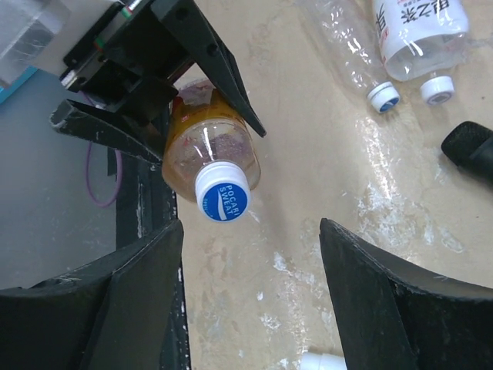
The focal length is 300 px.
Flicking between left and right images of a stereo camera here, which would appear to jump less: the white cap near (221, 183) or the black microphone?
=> the black microphone
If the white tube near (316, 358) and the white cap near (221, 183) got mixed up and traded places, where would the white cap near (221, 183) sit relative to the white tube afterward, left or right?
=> right
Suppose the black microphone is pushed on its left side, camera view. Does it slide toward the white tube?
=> no
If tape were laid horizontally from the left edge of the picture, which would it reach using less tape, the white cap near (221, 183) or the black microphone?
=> the white cap
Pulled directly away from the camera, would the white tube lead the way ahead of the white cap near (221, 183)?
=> yes
